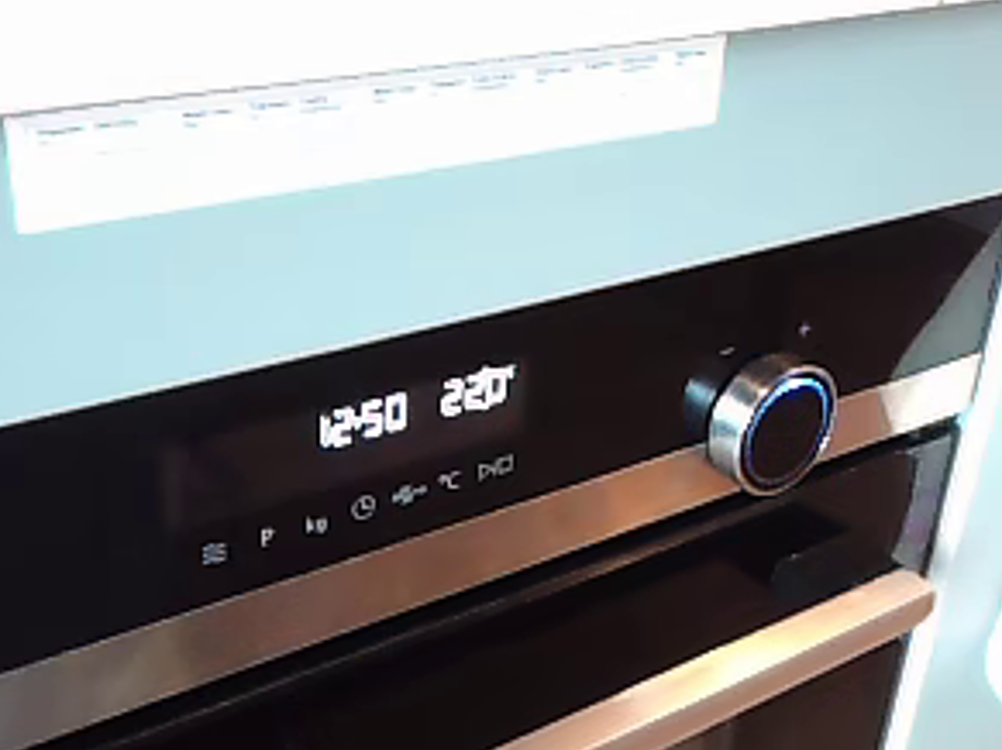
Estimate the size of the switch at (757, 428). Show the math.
True size ≈ 5.0 cm
Opposite edges: (753, 493), (763, 356)
Size in pixels = √((763 - 753)² + (493 - 356)²) = 137 px
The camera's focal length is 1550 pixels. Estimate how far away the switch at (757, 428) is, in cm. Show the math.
Distance = focal length · true size / size in pixels = 1550 · 5.0 / 137 = 56.6 cm
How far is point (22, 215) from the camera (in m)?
0.340
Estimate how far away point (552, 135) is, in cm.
41.9
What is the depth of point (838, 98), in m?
0.481
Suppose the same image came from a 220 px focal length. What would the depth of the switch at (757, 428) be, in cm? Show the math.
Distance = focal length · true size / size in pixels = 220 · 5.0 / 137 = 8.0 cm
